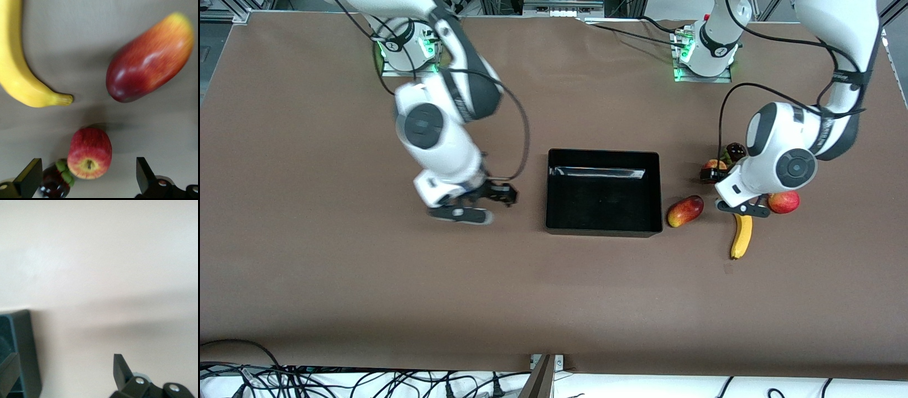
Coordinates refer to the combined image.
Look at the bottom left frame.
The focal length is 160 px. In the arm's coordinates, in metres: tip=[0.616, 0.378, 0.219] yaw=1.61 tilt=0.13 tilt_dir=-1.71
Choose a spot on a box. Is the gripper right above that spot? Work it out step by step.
Box: pixel (26, 353)
Spot straight below the gripper: (85, 316)
Offset right in the image ≈ -0.121 m
Offset up in the image ≈ -0.068 m
Image right, in the arm's axes = (cos(yaw), sin(yaw)) = (cos(1.61), sin(1.61)) = (-0.039, 0.999)
Image up, in the arm's axes = (-sin(yaw), cos(yaw)) = (-0.999, -0.039)
Move = offset right · image right + offset up · image up = -0.121 · (-0.039, 0.999) + (-0.068) · (-0.999, -0.039) = (0.073, -0.118) m
New position = tip + move = (0.616, 0.378) + (0.073, -0.118) = (0.689, 0.260) m
Distance to move = √(0.073² + (-0.118)²) = 0.139 m
Lined up (within 0.02 m)? 0.139 ≥ 0.02, so no
